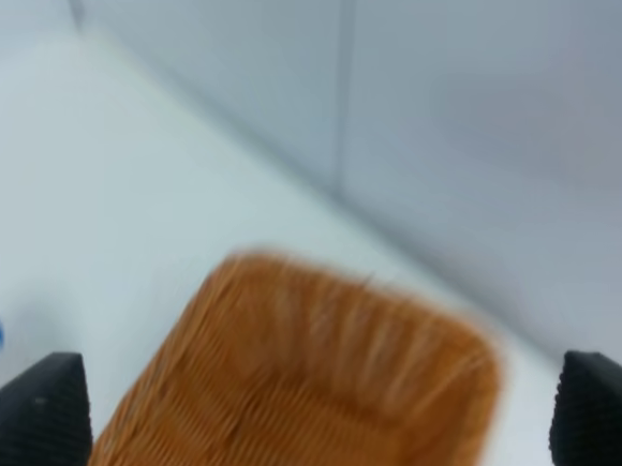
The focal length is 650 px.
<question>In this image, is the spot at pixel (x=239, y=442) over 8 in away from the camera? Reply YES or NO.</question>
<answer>YES.</answer>
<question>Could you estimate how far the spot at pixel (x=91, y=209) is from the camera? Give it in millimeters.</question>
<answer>567</answer>
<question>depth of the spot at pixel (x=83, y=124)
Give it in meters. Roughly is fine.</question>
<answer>0.64</answer>
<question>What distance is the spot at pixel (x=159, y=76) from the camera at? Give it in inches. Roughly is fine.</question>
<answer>27</answer>
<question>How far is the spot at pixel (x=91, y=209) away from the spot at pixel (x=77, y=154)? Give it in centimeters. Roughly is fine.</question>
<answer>7</answer>
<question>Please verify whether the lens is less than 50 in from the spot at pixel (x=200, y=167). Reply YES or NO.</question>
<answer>YES.</answer>
